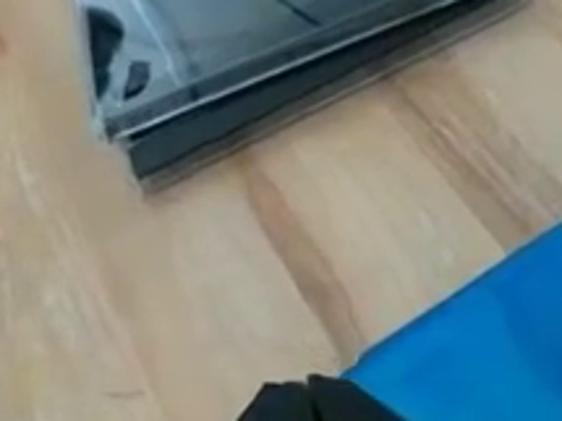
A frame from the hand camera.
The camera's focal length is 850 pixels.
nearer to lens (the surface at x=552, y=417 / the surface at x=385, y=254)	the surface at x=552, y=417
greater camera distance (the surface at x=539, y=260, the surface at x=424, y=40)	the surface at x=424, y=40
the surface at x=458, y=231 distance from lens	0.217 m
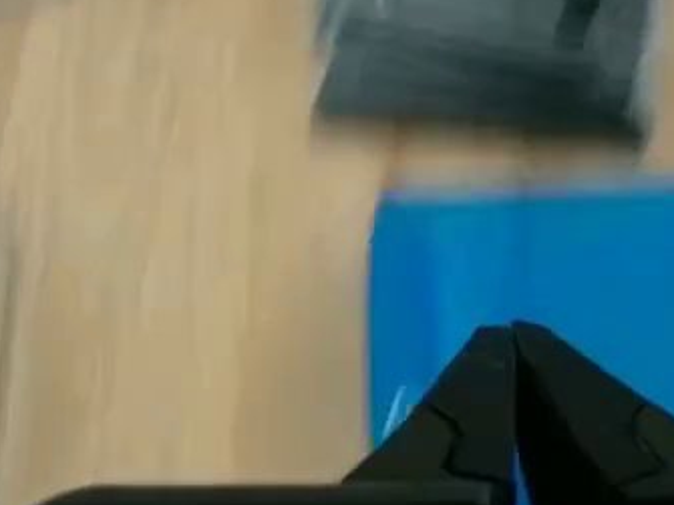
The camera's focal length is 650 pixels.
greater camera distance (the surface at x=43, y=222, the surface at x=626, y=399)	the surface at x=43, y=222
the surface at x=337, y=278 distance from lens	0.223 m
